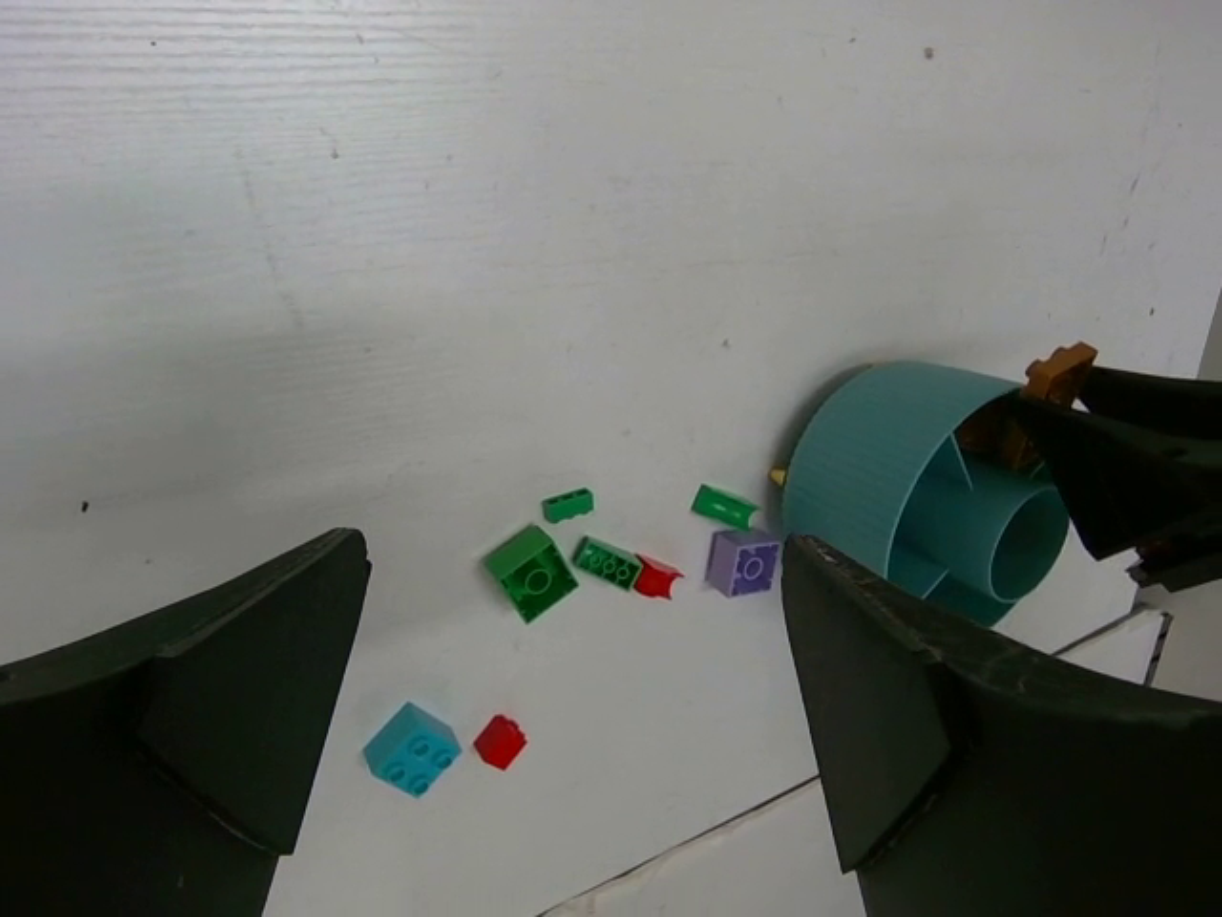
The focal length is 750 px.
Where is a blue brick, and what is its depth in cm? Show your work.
Position in the image: (413, 746)
Edge pixels: (386, 725), (437, 776)
Size in pixels = sqrt((437 - 386)**2 + (776 - 725)**2) = 72 px
Real size ~ 3.6 cm
Distance = focal length * real size / size in pixels = 750 * 3.6 / 72 = 37.5 cm
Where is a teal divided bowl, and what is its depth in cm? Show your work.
Position in the image: (965, 533)
Edge pixels: (814, 418), (1064, 536)
Size in pixels = sqrt((1064 - 814)**2 + (536 - 418)**2) = 276 px
Real size ~ 13.9 cm
Distance = focal length * real size / size in pixels = 750 * 13.9 / 276 = 37.8 cm
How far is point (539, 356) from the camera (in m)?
0.34
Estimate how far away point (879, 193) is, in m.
0.41
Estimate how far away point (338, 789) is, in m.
0.36
